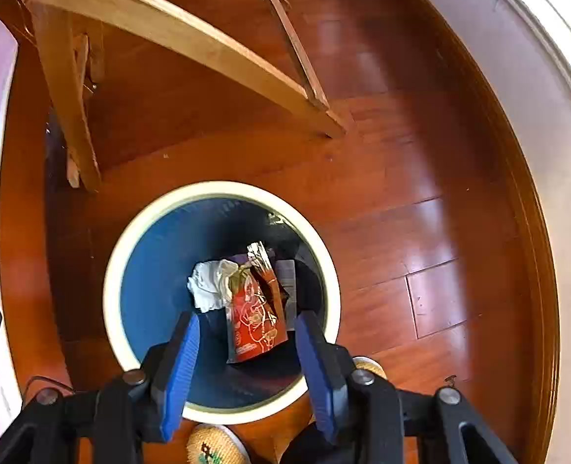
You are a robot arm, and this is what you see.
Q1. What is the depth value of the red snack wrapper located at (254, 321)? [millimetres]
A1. 411 mm

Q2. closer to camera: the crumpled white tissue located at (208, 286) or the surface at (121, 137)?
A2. the crumpled white tissue located at (208, 286)

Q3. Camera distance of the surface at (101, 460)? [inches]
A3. 1.7 in

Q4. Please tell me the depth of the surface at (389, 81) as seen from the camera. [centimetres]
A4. 56.9 cm

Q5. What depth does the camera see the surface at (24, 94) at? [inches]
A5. 13.4 in

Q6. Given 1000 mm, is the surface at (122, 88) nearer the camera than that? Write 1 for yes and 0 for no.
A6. 1

